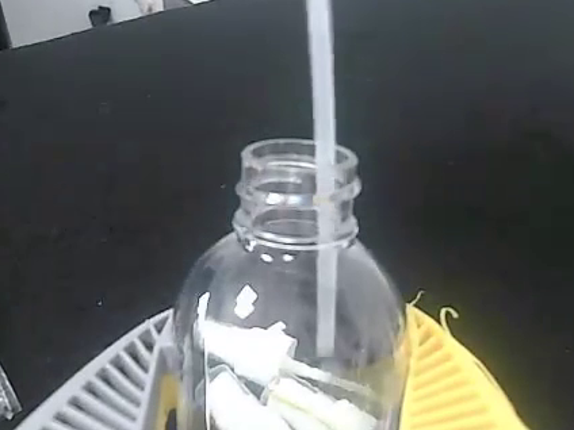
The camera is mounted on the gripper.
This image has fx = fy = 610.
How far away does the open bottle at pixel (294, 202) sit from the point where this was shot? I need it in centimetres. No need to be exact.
The open bottle at pixel (294, 202) sits about 10 centimetres away.

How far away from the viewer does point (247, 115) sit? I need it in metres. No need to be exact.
Its depth is about 0.40 metres.

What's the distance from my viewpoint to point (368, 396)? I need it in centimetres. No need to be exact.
Close to 11 centimetres.

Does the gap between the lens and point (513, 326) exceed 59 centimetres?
nope

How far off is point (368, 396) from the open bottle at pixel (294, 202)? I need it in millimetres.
Straight line: 36 millimetres.

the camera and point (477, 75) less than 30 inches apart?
yep

